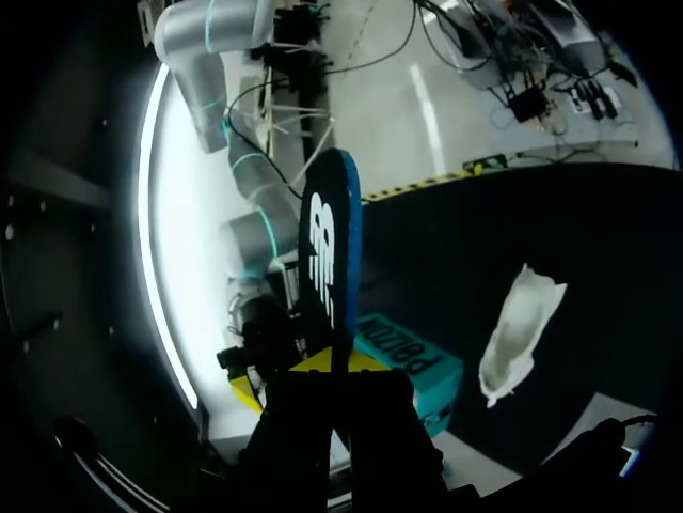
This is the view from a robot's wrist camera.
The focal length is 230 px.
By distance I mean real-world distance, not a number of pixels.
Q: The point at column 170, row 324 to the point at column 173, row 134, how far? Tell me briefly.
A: Looks like 2.69 metres.
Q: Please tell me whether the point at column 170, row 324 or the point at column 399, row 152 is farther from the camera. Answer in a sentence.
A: The point at column 170, row 324 lies farther out.
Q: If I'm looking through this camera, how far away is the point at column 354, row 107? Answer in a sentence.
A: The depth is 1.91 metres.
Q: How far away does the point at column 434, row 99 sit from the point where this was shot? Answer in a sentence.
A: It's 1.10 metres away.
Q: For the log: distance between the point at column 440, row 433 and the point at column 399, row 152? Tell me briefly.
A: Approximately 1.74 metres.
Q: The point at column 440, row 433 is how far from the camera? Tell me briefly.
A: 0.51 metres from the camera.
